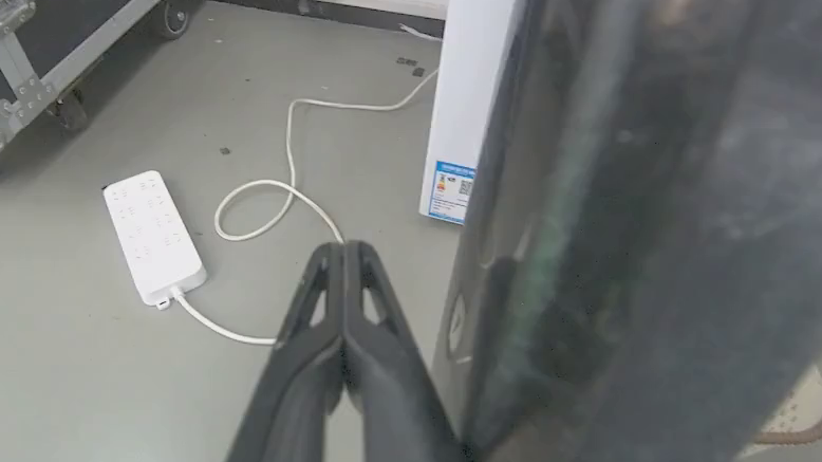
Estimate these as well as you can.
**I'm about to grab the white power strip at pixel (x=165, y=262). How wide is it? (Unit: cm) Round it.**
9

